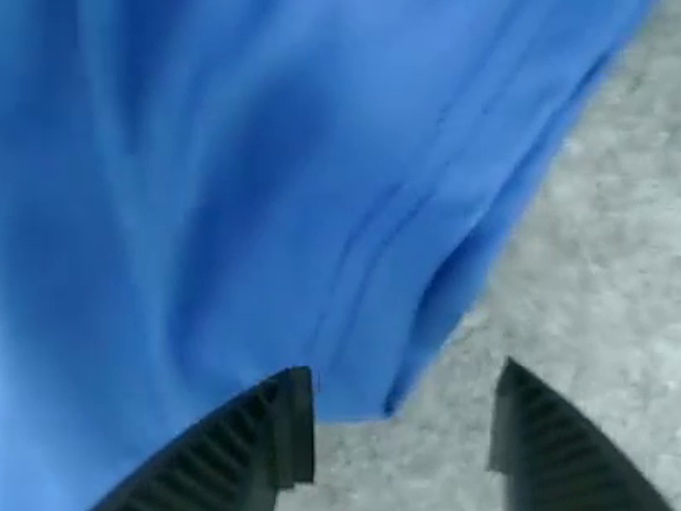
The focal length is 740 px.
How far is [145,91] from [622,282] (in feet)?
0.325

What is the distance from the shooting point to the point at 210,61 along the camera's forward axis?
0.458 feet

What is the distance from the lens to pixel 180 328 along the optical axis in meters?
0.156

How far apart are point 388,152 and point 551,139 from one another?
0.030 m

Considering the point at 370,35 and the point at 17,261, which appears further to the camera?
the point at 17,261

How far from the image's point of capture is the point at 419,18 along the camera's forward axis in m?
0.132

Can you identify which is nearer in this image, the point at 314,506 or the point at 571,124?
the point at 571,124

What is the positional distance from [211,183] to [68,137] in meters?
0.030

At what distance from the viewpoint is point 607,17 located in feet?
0.414

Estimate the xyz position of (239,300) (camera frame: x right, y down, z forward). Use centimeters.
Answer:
(-2.1, 0.9, 15.3)

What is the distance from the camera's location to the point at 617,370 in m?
0.150

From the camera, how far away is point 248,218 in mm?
148

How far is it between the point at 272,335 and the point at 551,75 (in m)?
0.074

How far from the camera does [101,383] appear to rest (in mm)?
161

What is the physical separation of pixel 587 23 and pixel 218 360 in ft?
0.315

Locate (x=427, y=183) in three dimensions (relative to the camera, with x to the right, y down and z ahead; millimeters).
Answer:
(16, -13, 139)

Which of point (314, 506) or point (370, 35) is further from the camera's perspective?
point (314, 506)

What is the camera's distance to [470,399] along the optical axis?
6.16 inches

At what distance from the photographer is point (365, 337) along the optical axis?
149mm

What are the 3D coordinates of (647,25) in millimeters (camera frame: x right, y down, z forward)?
(54, -40, 130)
